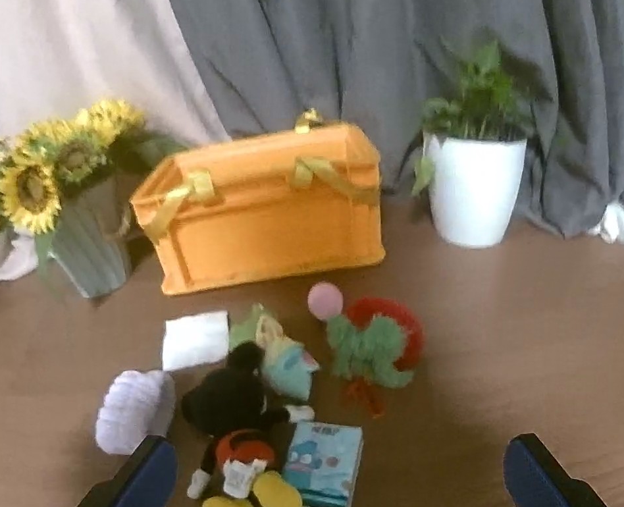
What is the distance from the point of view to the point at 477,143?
43.9 cm

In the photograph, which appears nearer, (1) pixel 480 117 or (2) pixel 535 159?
(1) pixel 480 117

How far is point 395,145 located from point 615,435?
1.620 feet

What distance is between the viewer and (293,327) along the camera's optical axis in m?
0.431

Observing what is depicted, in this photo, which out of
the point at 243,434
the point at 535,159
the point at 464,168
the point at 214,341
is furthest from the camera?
the point at 535,159

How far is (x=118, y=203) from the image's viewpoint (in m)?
0.527

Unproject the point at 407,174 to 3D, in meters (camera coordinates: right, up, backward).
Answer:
(0.154, 0.134, -0.649)

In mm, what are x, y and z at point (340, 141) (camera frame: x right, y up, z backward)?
(41, 169, -594)

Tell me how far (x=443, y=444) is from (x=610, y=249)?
440mm

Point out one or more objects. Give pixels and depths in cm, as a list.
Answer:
- white cloth (196, 340): 42.9 cm
- pink ball (326, 299): 42.1 cm
- folded lilac towel (133, 409): 30.6 cm
- pale green plush (291, 363): 33.6 cm
- black mouse plush (235, 426): 28.4 cm
- orange crate (268, 215): 47.0 cm

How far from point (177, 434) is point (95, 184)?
34.0 cm

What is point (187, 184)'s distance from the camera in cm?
43.3

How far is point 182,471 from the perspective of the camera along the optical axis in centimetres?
29.1

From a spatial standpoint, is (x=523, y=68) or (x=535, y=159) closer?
(x=523, y=68)

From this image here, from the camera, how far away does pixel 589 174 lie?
1.539 ft

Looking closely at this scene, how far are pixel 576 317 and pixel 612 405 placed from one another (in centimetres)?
12.8

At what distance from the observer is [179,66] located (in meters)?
0.588

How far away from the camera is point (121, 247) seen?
1.811 feet
